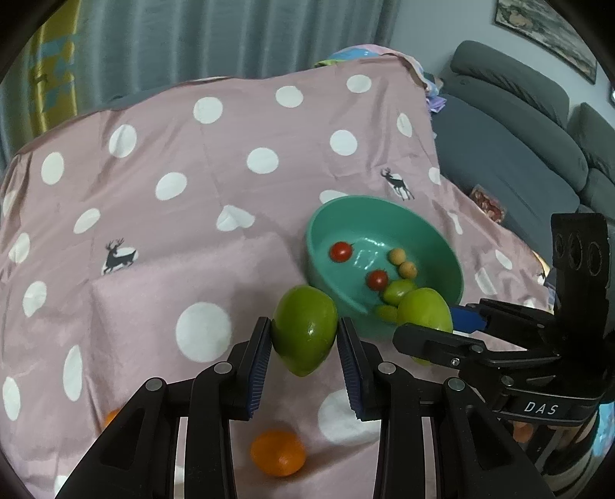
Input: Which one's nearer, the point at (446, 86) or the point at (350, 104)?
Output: the point at (350, 104)
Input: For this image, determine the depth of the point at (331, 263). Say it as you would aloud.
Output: three hundred thirty-four millimetres
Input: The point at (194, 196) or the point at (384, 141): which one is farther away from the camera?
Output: the point at (384, 141)
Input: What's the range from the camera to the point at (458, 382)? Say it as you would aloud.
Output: sixty-four millimetres
